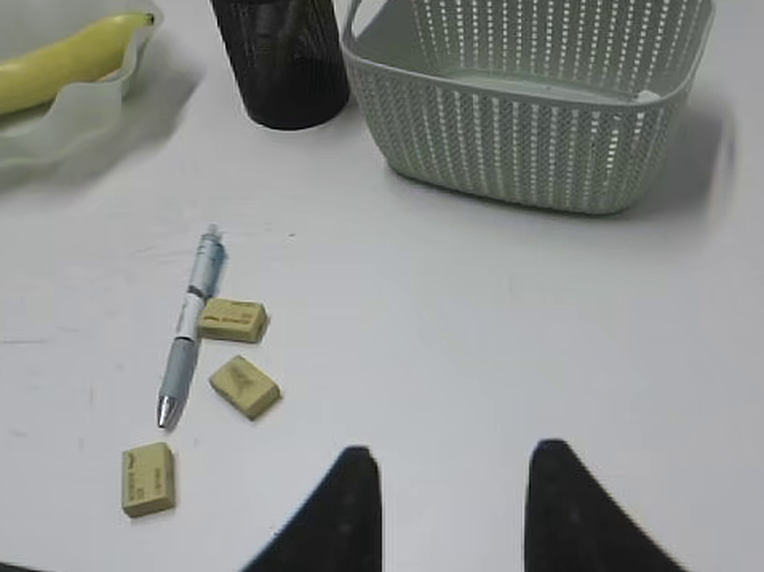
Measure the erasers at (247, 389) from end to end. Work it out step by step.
True span ≈ 3.5 cm
Edges: (220, 366), (270, 408)
Span in the image = √((270 − 220)² + (408 − 366)²) = 65 px
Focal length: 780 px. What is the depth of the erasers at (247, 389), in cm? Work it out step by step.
Depth = focal length × true span / span in the image = 780 × 3.5 / 65 = 42.0 cm
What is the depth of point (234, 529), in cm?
36.4
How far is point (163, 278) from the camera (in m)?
0.463
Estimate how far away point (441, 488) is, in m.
0.370
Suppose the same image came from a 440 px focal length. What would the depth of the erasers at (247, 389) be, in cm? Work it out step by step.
Depth = focal length × true span / span in the image = 440 × 3.5 / 65 = 23.7 cm
